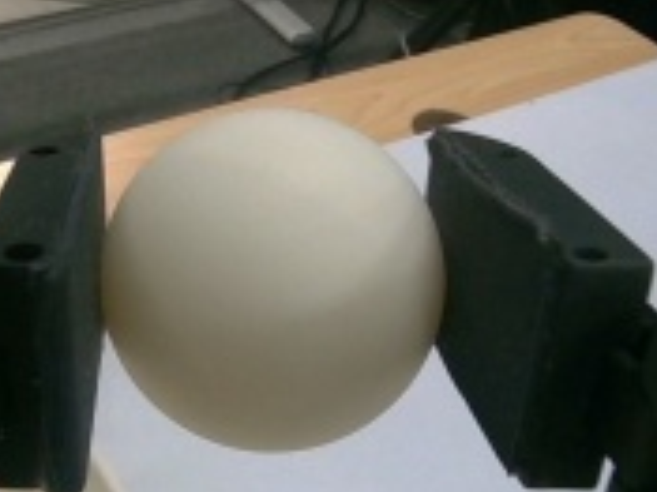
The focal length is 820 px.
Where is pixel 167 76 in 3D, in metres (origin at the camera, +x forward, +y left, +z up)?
(1.758, 0.355, 0.369)

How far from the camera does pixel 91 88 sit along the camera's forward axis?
1678mm

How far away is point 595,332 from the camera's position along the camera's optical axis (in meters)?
0.086

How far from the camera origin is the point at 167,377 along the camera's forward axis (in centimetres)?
10.1

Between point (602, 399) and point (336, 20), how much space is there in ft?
6.598

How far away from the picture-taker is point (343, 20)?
6.707 feet

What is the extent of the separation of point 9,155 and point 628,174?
4.006ft

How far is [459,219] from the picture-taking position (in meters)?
0.105

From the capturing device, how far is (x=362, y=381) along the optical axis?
0.100 metres

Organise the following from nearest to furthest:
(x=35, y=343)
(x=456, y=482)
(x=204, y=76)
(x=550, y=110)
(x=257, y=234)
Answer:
(x=35, y=343)
(x=257, y=234)
(x=456, y=482)
(x=550, y=110)
(x=204, y=76)

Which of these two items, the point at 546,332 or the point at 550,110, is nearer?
the point at 546,332

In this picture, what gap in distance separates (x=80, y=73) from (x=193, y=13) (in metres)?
0.389

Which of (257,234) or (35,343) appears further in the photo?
(257,234)

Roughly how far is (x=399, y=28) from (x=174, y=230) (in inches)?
79.84

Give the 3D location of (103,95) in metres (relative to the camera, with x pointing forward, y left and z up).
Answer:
(1.663, 0.472, 0.314)

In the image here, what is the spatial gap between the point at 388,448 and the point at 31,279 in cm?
29.7

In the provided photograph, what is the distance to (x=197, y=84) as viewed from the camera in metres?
1.753

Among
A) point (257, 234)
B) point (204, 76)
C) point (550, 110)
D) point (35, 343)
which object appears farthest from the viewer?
point (204, 76)

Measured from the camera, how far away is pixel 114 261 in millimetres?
102

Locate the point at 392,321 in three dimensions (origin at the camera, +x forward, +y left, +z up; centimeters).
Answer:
(10.1, -0.7, -0.9)

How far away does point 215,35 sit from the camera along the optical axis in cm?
191.7

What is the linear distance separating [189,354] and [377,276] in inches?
0.97

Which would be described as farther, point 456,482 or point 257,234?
point 456,482
